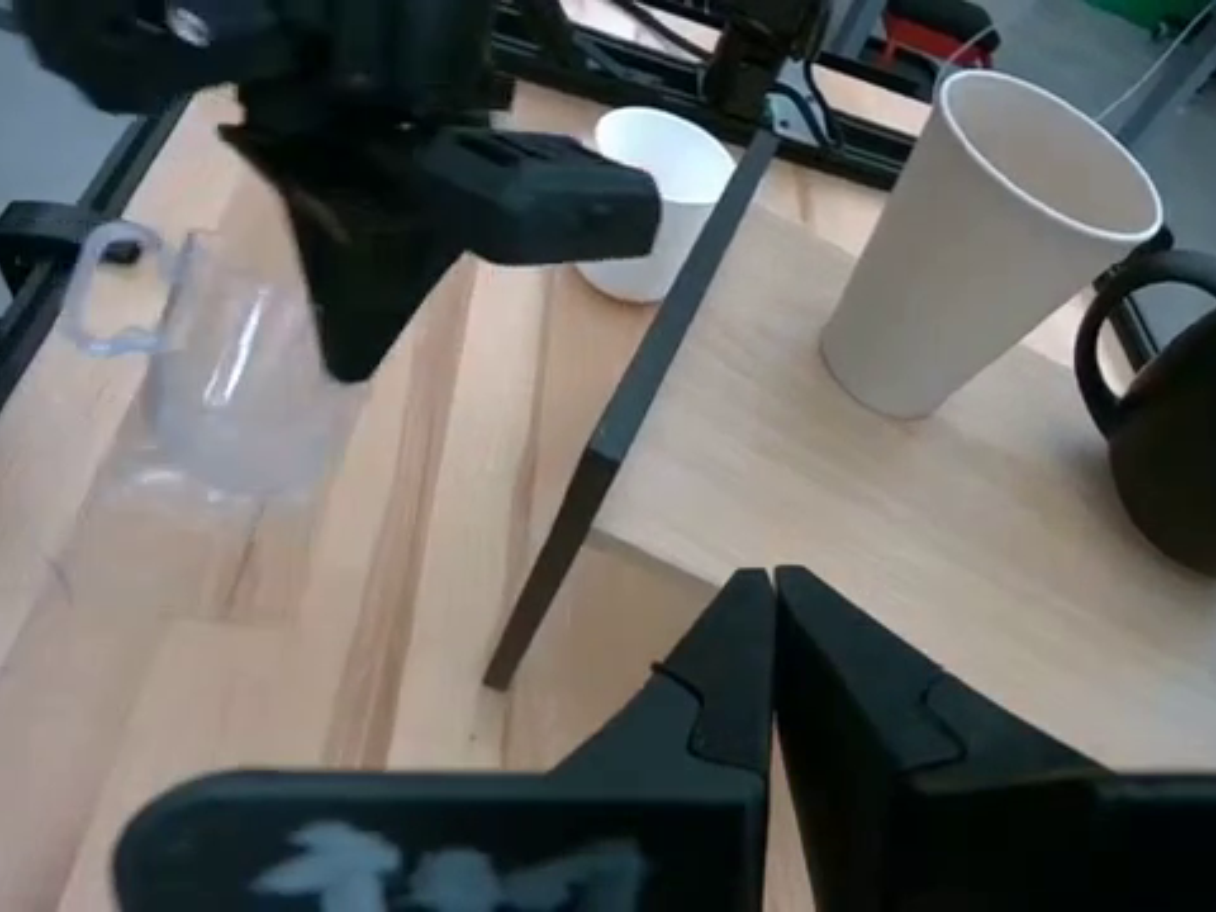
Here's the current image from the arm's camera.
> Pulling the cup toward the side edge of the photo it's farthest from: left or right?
left
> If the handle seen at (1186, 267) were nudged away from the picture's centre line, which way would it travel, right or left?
right
